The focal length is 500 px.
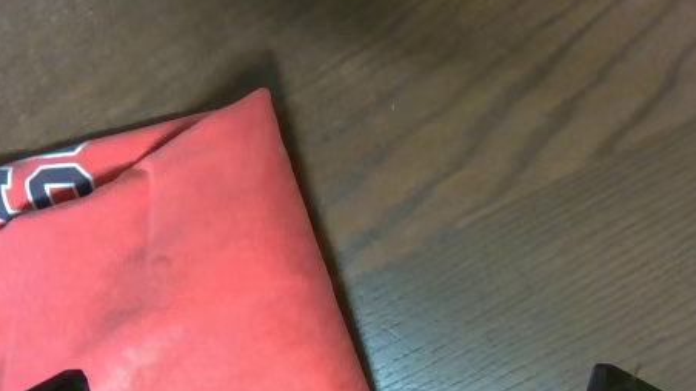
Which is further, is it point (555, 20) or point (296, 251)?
point (555, 20)

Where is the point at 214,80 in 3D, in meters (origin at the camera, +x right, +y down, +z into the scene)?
(-0.059, -0.051, 0.223)

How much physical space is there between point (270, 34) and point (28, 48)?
0.364 feet

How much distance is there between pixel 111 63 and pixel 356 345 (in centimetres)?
16.9

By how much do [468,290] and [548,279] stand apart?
0.036 m

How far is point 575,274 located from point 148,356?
0.185 meters

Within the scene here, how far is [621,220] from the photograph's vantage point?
222mm

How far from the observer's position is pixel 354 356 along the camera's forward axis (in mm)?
208

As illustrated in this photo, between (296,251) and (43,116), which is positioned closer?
(296,251)

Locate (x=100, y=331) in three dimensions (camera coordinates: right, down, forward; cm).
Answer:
(-10.1, 5.6, 19.8)

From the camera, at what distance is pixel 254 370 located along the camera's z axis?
0.194 metres

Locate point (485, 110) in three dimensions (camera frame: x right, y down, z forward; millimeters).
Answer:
(60, -37, 221)

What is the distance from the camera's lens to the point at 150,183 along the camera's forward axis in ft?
0.672

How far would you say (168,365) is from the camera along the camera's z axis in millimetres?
193

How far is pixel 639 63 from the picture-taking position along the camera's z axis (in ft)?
0.716

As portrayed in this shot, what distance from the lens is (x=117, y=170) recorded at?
8.49 inches

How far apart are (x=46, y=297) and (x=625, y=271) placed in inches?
9.92

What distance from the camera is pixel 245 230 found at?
0.190m

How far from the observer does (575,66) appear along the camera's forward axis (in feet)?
0.719

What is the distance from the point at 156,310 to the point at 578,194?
0.184 metres

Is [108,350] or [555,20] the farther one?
[555,20]
